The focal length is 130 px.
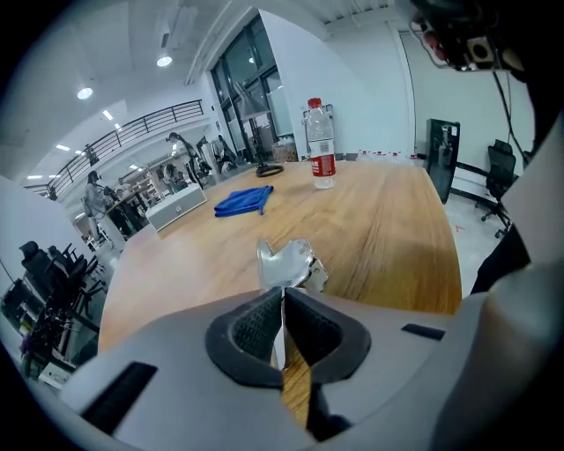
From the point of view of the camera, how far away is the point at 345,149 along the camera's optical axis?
7.048 ft

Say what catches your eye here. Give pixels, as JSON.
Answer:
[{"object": "thin bent plate", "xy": [286, 262]}]

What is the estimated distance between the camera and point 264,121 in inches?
124.77

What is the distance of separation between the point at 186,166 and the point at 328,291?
4904mm

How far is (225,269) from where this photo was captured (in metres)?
0.20

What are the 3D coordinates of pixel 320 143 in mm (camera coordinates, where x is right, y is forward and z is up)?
(92, 285, 196)

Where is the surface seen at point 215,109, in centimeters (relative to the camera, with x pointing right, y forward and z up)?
(-237.6, 356.3, 410.3)

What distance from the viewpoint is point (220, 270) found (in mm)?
196

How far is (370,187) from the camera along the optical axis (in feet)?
1.00

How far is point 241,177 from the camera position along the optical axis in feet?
2.47

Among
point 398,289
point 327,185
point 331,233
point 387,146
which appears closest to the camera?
point 398,289

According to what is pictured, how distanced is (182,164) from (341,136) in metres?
4.48

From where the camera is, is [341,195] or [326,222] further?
[341,195]

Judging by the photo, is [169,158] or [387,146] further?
[169,158]

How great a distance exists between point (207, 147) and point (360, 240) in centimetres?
590.7

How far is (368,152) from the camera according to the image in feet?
6.12

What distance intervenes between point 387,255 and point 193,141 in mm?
6111

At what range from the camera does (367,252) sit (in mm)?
160
